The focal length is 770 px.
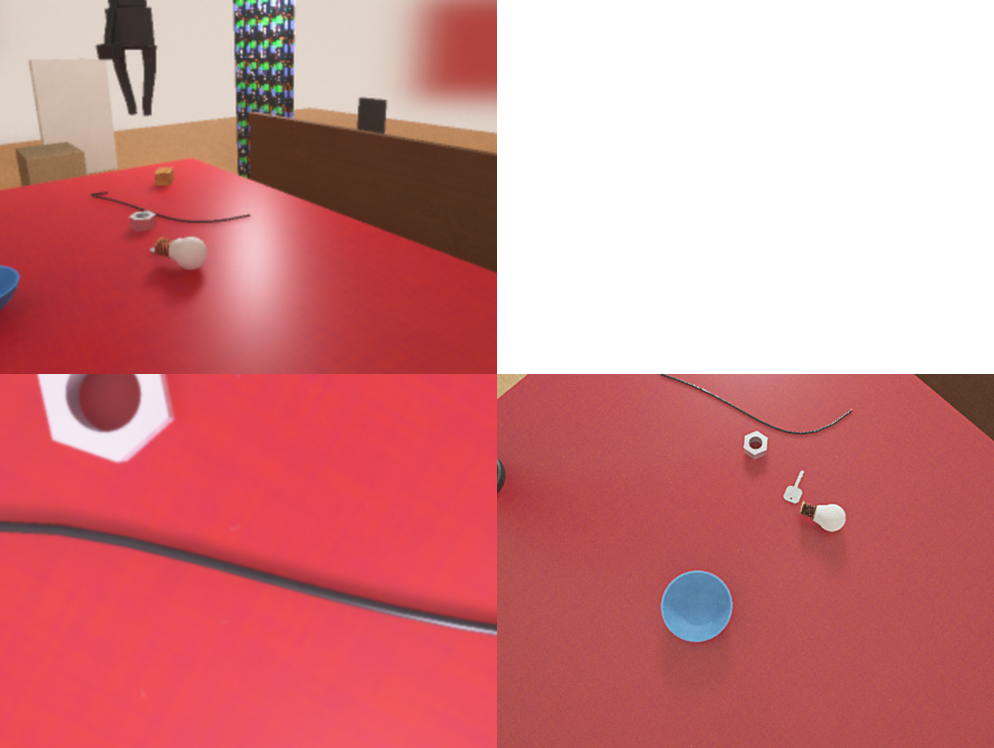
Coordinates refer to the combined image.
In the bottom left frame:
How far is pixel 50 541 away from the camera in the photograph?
0.276 meters

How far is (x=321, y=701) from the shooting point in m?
0.285

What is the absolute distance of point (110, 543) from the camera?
0.272 metres

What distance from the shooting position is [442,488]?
0.897 ft

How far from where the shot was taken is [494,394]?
268 millimetres

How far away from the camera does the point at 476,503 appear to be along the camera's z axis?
10.79 inches

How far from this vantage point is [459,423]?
0.885 feet
